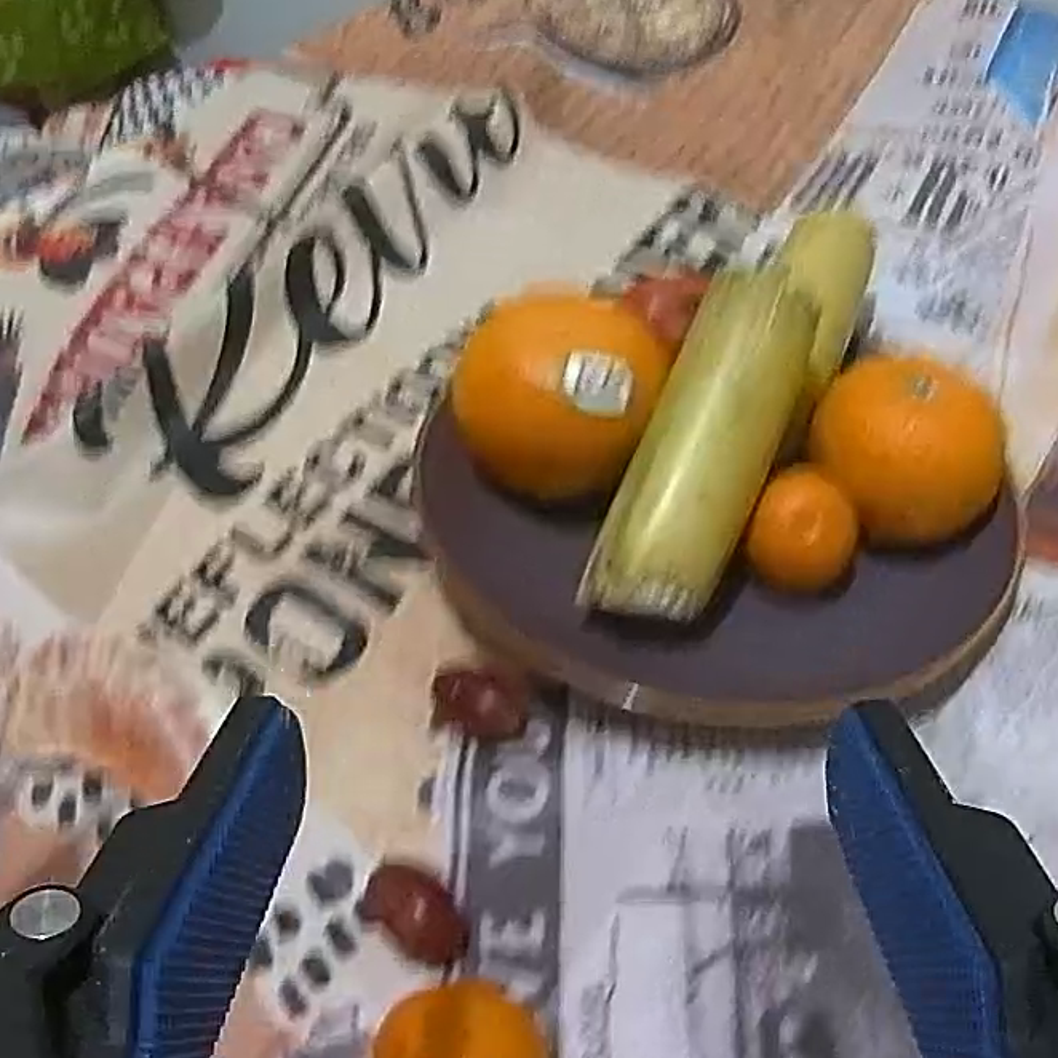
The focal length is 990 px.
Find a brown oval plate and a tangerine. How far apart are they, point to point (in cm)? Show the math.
Brown oval plate: at (769, 662), depth ~ 26.4 cm
Tangerine: at (903, 432), depth ~ 27.9 cm
Offset in the image plane ~ 7.7 cm
Depth offset = 27.9 - 26.4 = 1.5 cm
Straight-line distance = sqrt(offset in the image plane**2 + depth offset**2) = sqrt(7.7**2 + 1.5**2) = 7.8 cm
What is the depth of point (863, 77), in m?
0.518
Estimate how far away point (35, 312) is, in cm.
39.4
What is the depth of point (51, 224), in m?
0.424
